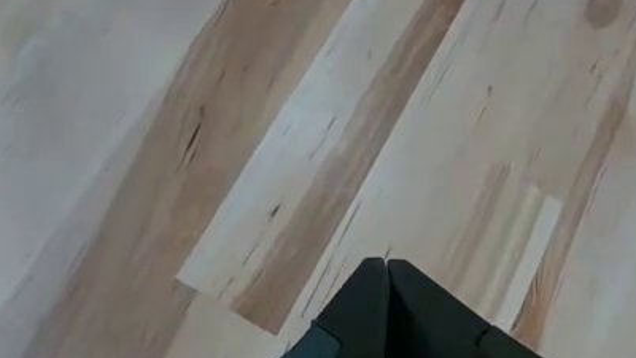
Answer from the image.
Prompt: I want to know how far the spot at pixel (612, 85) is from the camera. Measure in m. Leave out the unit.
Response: 0.255

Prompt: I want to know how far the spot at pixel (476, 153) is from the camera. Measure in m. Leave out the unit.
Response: 0.233

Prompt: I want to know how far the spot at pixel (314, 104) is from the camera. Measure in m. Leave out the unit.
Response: 0.221

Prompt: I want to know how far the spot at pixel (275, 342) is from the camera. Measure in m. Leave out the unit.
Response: 0.200

